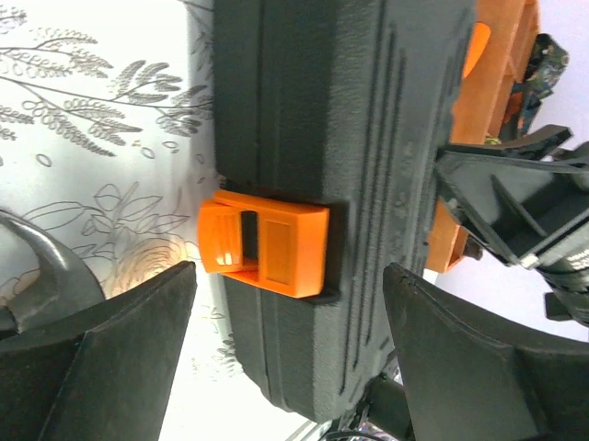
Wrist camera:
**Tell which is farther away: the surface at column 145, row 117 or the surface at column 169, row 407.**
The surface at column 169, row 407 is more distant.

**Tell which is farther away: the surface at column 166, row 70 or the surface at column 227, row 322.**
The surface at column 227, row 322 is more distant.

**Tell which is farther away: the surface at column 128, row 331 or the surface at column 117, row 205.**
The surface at column 117, row 205 is more distant.

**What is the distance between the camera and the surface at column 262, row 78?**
About 12.1 cm from the camera.

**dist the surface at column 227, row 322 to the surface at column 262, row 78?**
Roughly 13.5 cm.

